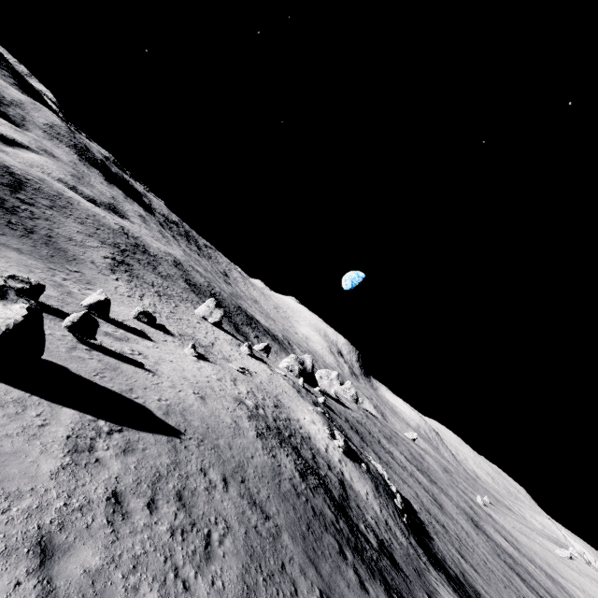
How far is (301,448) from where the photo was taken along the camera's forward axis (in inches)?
958

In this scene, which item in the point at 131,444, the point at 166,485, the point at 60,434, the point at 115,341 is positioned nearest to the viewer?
the point at 60,434

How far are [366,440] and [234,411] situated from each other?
5126cm

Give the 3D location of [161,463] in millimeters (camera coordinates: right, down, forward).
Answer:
(-4779, 5718, 10367)

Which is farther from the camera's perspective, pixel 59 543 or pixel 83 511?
pixel 83 511

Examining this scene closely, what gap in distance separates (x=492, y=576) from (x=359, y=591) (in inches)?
1923

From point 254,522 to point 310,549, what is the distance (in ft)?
9.89

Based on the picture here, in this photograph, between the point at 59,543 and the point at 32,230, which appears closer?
the point at 59,543

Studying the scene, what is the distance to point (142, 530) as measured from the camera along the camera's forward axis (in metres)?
7.49

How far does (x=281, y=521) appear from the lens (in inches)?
479

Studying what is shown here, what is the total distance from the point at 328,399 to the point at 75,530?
7200 cm

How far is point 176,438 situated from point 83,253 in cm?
4621

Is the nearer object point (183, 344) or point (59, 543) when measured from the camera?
point (59, 543)

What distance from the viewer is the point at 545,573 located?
7962 cm

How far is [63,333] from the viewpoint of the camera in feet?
54.8

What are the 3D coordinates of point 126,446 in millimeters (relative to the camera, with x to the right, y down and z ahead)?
(-5784, 4937, 10031)

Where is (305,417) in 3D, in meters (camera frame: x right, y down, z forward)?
(0.72, 13.92, 35.22)

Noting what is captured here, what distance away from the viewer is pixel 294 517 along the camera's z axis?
1337cm

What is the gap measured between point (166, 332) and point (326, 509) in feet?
90.5

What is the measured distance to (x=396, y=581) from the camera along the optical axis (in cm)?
1533

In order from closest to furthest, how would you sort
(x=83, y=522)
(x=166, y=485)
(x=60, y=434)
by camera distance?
(x=83, y=522)
(x=60, y=434)
(x=166, y=485)

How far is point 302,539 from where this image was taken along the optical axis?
39.9 feet

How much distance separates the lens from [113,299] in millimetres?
39188
